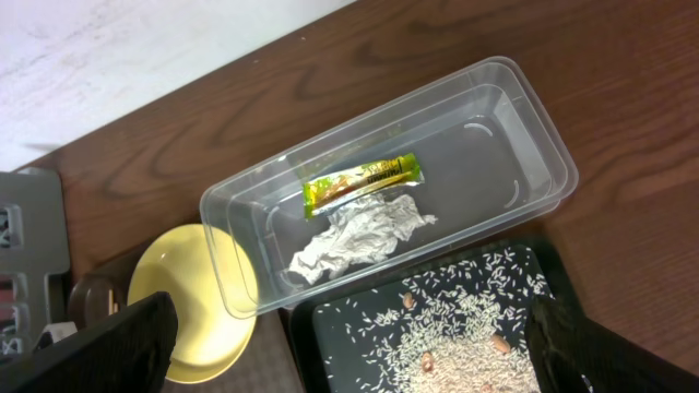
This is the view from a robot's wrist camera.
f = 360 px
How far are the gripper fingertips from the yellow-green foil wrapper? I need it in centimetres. 30.3
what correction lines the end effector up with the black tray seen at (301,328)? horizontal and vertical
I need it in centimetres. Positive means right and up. -5.2, -23.3
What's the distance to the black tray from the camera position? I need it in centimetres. 40.2
